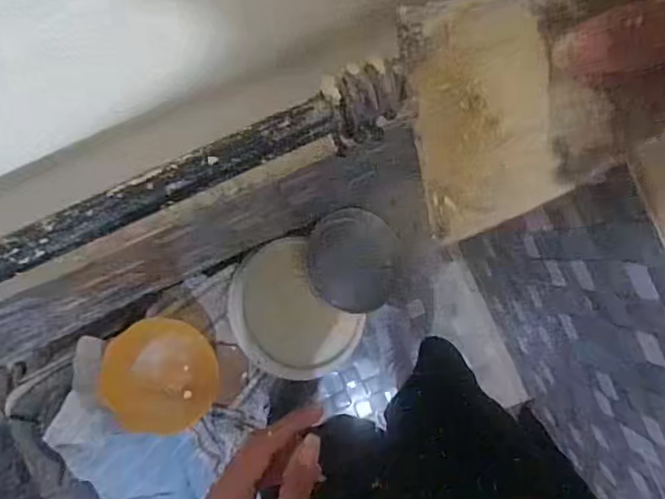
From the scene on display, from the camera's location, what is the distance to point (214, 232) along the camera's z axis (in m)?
1.19

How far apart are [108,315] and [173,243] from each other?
0.678 feet

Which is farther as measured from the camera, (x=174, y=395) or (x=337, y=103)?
(x=174, y=395)

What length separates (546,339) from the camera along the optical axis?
3.021 feet

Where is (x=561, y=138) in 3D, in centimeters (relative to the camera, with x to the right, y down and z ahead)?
(8.2, -4.0, 19.8)

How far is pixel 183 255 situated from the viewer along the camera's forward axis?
1.19 meters

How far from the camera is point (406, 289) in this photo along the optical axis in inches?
52.27

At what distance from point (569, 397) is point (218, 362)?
26.73 inches

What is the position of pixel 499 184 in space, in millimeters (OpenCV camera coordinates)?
(62, -24, 206)

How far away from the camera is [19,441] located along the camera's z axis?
1213mm

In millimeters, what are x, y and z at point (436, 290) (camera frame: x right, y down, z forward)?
(250, 98, 1333)

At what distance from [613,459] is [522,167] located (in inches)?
32.93

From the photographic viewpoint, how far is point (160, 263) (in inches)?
46.43

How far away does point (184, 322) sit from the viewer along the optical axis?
115.6 centimetres

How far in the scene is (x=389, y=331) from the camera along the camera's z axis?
1.32 meters

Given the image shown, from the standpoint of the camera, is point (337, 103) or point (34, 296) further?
point (34, 296)

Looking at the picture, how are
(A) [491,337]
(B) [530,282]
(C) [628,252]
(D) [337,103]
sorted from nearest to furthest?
(D) [337,103] → (C) [628,252] → (B) [530,282] → (A) [491,337]

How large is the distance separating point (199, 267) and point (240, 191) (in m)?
0.18

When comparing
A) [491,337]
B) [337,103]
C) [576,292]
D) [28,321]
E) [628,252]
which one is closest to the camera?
[337,103]

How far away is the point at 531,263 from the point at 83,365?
0.91 metres

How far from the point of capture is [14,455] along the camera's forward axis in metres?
1.19

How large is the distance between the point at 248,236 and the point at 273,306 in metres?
0.16

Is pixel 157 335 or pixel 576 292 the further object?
pixel 157 335
